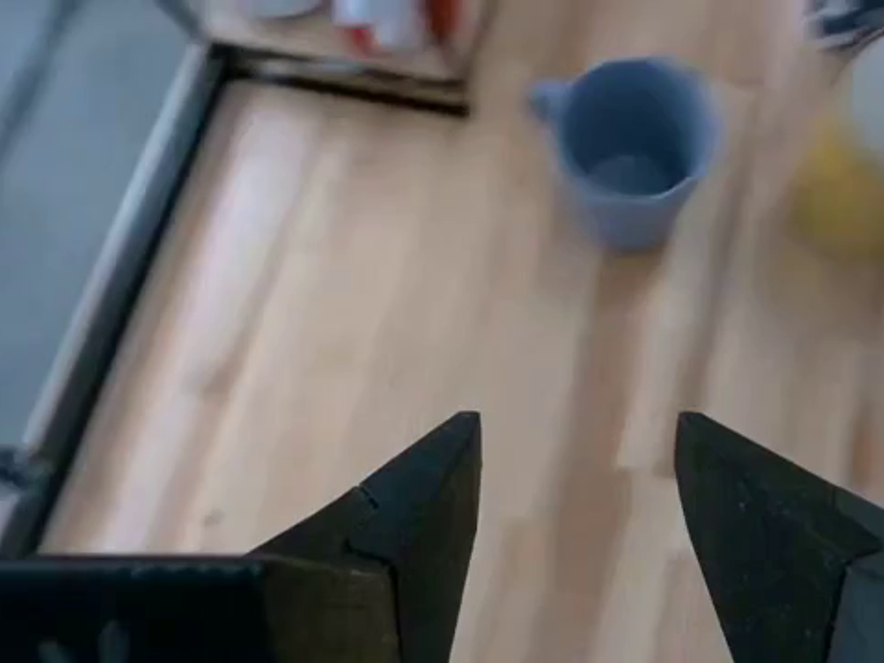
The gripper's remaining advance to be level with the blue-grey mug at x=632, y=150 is 32 centimetres.
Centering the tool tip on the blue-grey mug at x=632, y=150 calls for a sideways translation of 6 centimetres to the right.
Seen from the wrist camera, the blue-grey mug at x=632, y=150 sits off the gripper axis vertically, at 4 centimetres up.
